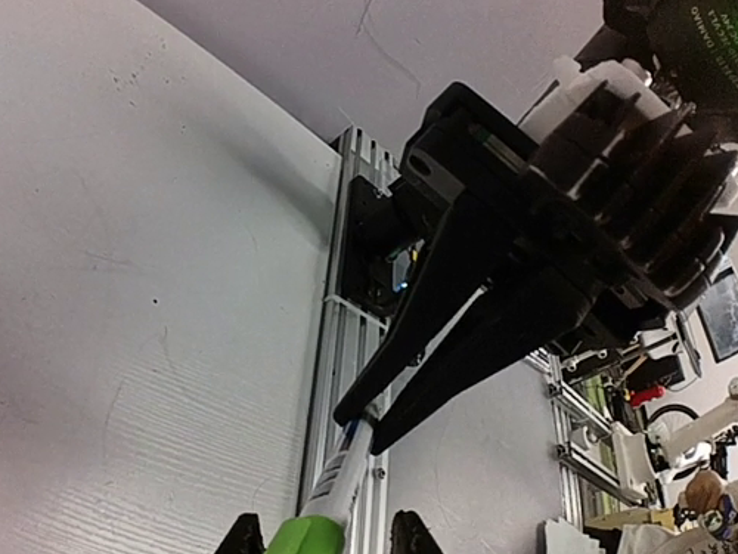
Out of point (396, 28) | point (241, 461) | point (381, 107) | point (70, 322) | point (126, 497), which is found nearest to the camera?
point (126, 497)

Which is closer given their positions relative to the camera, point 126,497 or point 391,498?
point 126,497

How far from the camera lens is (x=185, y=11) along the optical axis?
1.813 ft

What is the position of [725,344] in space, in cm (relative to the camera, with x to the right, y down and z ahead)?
(352.8, 66.4, 409.4)

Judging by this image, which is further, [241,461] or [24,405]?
[241,461]

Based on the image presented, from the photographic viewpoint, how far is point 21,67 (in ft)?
1.147

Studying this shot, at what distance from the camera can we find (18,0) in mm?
369

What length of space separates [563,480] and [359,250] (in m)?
0.513

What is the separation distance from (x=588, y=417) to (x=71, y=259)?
893mm

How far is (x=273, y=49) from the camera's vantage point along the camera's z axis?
601mm

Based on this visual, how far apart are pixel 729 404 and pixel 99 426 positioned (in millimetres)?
1023

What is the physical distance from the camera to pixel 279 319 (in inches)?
18.24

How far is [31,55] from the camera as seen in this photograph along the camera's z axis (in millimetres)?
364

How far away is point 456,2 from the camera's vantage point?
555 millimetres

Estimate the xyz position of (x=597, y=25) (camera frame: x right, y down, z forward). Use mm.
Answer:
(308, -331, 568)

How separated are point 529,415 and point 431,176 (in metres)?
0.672

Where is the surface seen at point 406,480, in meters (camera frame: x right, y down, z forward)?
(0.039, 0.202, 0.473)

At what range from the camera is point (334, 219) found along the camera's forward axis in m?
0.604

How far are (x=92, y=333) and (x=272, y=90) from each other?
1.466ft

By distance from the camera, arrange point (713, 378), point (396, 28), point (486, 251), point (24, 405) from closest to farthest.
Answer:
point (486, 251) < point (24, 405) < point (396, 28) < point (713, 378)

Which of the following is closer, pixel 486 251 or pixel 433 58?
pixel 486 251

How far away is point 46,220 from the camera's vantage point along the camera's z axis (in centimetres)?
32.2

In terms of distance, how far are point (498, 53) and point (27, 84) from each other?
0.551 metres
